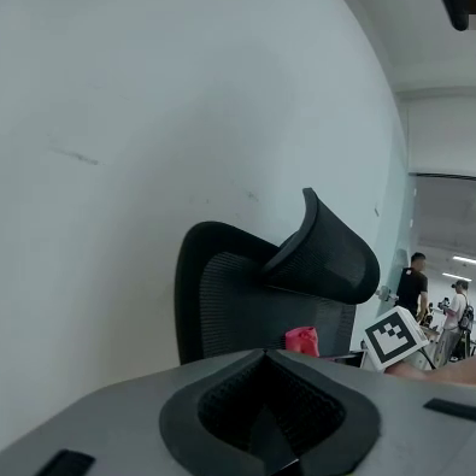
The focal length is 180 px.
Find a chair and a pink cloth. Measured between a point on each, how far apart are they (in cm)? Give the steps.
Chair: at (239, 304), depth ≈ 26.3 cm
Pink cloth: at (300, 340), depth ≈ 30.6 cm
Gap in the image plane ≈ 12.9 cm
Depth gap = 30.6 − 26.3 = 4.3 cm
Straight-line distance = √(gap in the image plane² + depth gap²) = √(12.9² + 4.3²) = 13.6 cm
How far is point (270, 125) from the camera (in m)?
0.345
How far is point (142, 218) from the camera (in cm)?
22.7
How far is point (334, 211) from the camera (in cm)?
56.6
